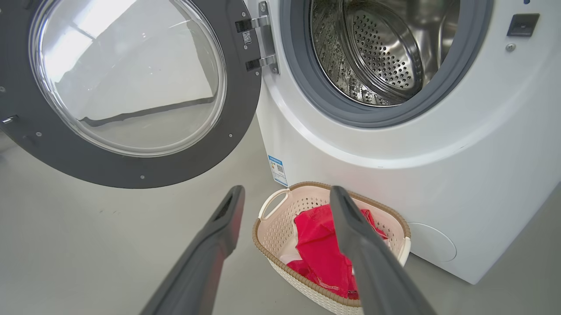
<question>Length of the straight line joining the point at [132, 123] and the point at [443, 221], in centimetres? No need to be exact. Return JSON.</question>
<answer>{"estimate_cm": 61}</answer>
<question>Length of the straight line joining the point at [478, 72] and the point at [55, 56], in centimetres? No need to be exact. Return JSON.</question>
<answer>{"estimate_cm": 59}</answer>
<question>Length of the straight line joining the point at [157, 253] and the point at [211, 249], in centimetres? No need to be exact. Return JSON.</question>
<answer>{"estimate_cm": 71}</answer>
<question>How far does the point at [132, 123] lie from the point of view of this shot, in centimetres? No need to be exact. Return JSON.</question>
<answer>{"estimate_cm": 41}</answer>
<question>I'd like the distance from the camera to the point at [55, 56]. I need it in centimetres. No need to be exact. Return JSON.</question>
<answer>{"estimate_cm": 31}</answer>
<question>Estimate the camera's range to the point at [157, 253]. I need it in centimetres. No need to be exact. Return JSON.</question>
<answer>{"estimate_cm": 66}</answer>
